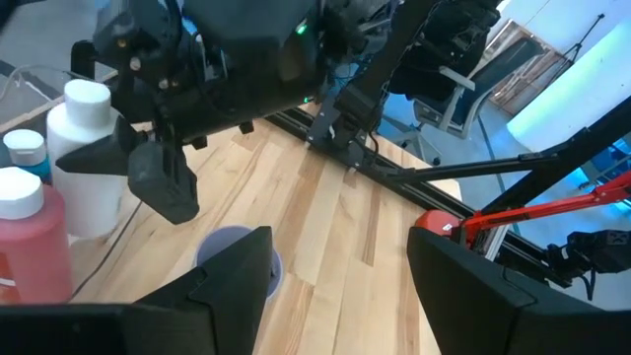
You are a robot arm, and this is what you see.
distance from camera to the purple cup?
291mm
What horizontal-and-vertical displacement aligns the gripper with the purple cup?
96mm left / 92mm down
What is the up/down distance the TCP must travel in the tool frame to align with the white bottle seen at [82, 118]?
20mm up
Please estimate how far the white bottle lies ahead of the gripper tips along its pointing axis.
129mm
